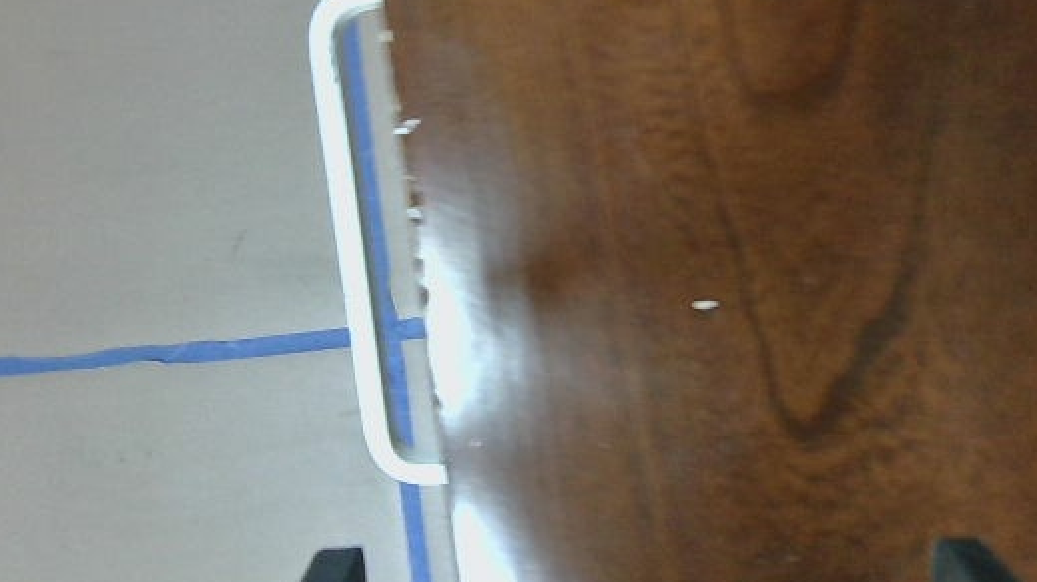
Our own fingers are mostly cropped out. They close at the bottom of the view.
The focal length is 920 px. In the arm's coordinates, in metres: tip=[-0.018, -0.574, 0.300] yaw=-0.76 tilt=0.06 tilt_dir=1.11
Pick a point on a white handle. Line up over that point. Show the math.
White handle: at (369, 379)
Spot straight below the gripper: (626, 425)
Gap right in the picture: about -0.096 m
Gap up in the picture: about -0.009 m (measured parallel to the ground, though from here the point appears above the landing spot)
Picture right, in the arm's axes = (cos(yaw), sin(yaw)) = (cos(-0.76), sin(-0.76)) = (0.725, -0.689)
Picture up, in the arm's axes = (-sin(yaw), cos(yaw)) = (0.689, 0.725)
Move = gap right * picture right + gap up * picture up = -0.096 * (0.725, -0.689) + (-0.009) * (0.689, 0.725) = (-0.076, 0.060) m
Goal = tip + move = (-0.018, -0.574) + (-0.076, 0.060) = (-0.094, -0.514) m
Distance to move = sqrt((-0.076)^2 + 0.060^2) = 0.097 m
Lined up before the move (within 0.02 m)? 0.097 >= 0.02, so no
